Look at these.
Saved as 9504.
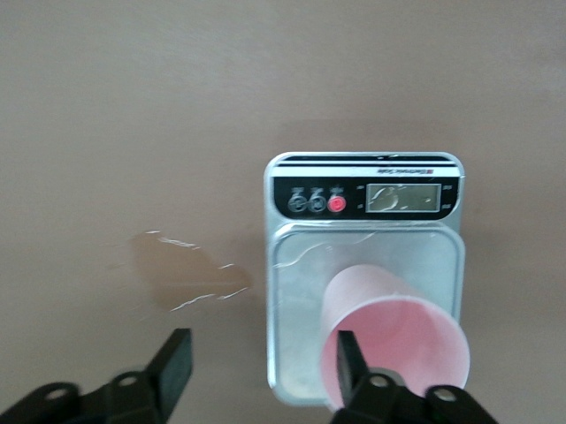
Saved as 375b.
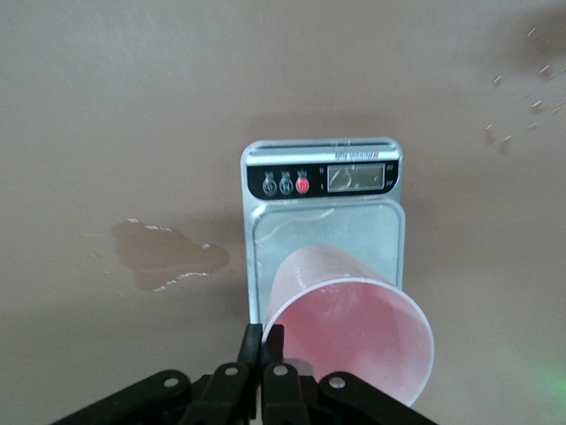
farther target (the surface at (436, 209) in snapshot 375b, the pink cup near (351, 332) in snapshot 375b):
the surface at (436, 209) in snapshot 375b
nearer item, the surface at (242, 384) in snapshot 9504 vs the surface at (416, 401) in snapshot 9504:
the surface at (416, 401) in snapshot 9504
